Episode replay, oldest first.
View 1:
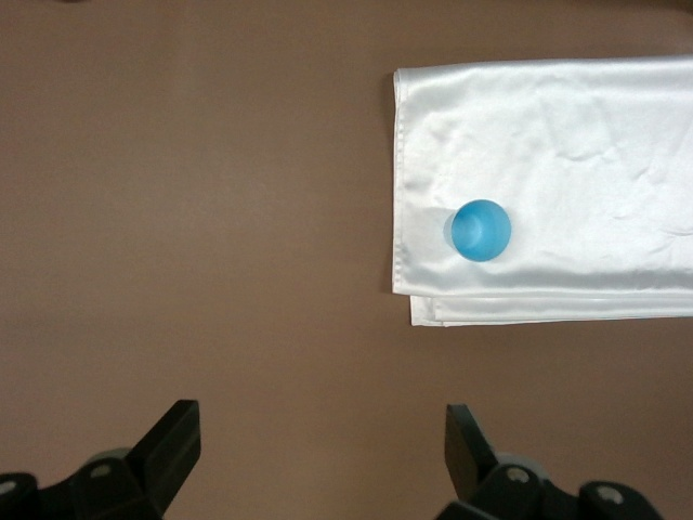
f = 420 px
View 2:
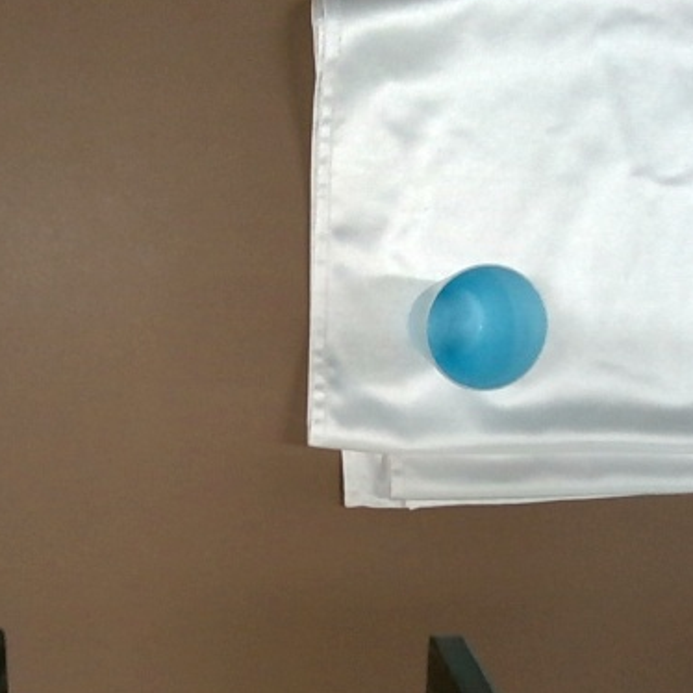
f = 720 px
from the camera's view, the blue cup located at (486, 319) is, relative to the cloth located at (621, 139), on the left.
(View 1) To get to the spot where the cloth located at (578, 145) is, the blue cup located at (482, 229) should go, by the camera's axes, 6.1 inches to the right, 4.8 inches up and 2.5 inches forward.
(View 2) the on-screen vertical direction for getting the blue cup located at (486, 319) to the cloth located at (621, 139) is up
